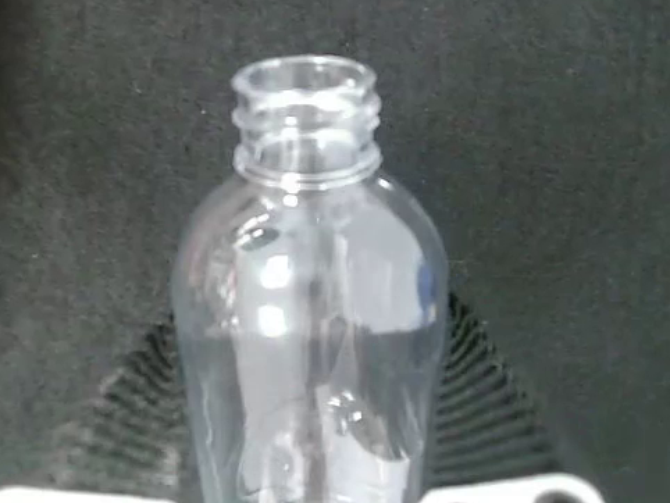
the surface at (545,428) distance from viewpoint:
91 millimeters
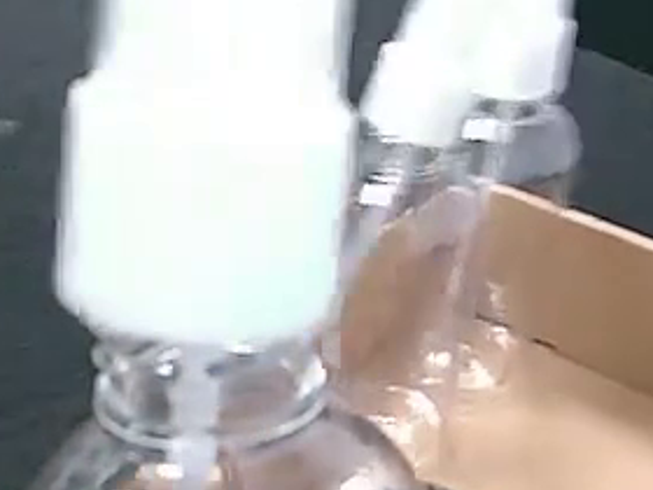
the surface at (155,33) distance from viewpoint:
85 millimeters
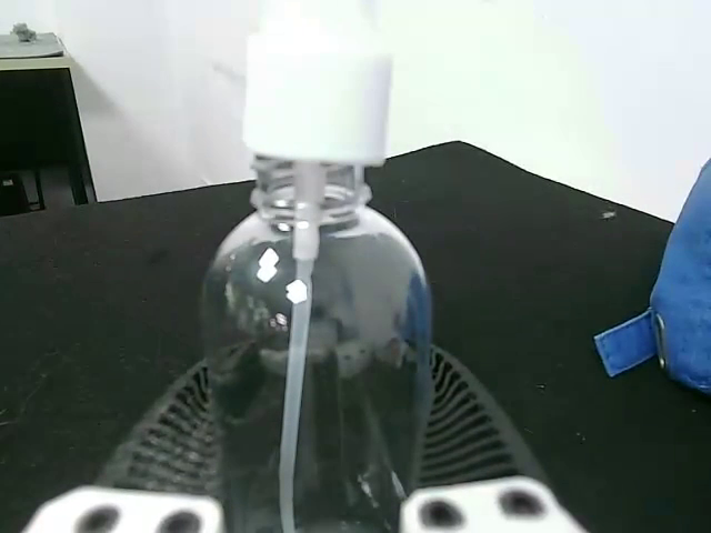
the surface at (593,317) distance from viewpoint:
223 millimeters
